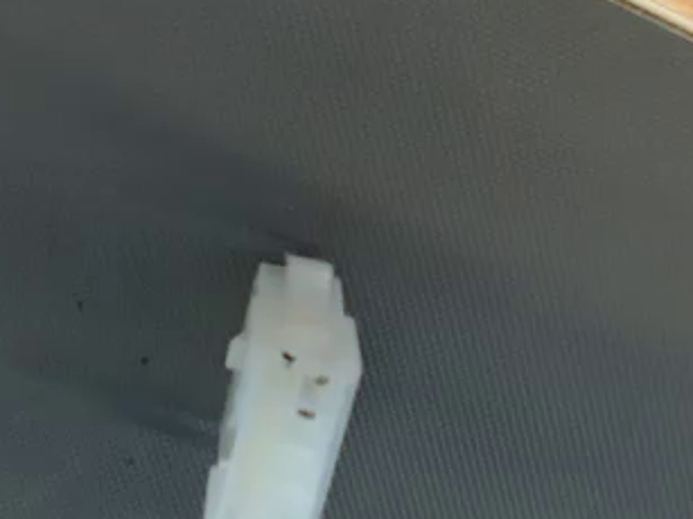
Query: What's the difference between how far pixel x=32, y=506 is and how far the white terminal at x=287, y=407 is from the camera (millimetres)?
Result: Roughly 31 millimetres.
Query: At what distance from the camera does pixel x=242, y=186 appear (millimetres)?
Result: Roughly 156 millimetres.
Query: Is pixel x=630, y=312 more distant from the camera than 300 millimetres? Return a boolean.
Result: False
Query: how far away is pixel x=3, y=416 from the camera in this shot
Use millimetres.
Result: Roughly 166 millimetres.
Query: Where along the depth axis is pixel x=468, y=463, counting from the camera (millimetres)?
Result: Roughly 171 millimetres.
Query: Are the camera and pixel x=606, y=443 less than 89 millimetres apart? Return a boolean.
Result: False
